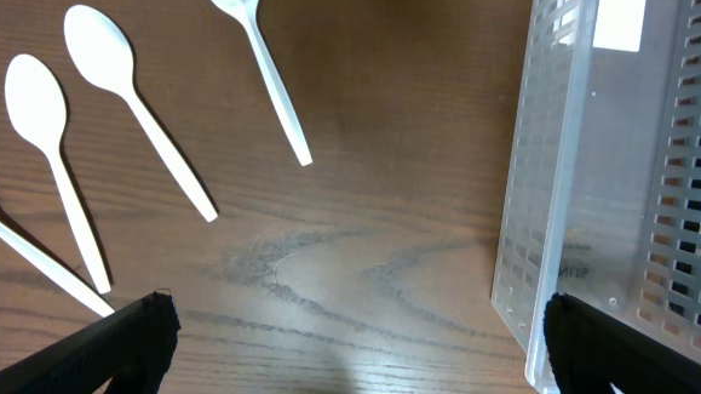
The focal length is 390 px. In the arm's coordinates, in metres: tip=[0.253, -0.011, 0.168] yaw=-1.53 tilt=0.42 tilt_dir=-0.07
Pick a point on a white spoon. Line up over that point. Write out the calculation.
White spoon: at (32, 89)
Spot straight below the gripper: (342, 214)
Offset right in the picture ≈ -0.209 m
Offset up in the picture ≈ 0.083 m
Picture right, in the arm's axes = (cos(yaw), sin(yaw)) = (cos(-1.53), sin(-1.53)) = (0.041, -0.999)
Picture up, in the arm's axes = (-sin(yaw), cos(yaw)) = (0.999, 0.041)
Move = offset right · picture right + offset up · picture up = -0.209 · (0.041, -0.999) + 0.083 · (0.999, 0.041) = (0.074, 0.212) m
New position = tip + move = (0.253, -0.011) + (0.074, 0.212) = (0.327, 0.201) m
Length of the move = √(0.074² + 0.212²) = 0.225 m
Lined up before the move (within 0.02 m)? 0.225 ≥ 0.02, so no
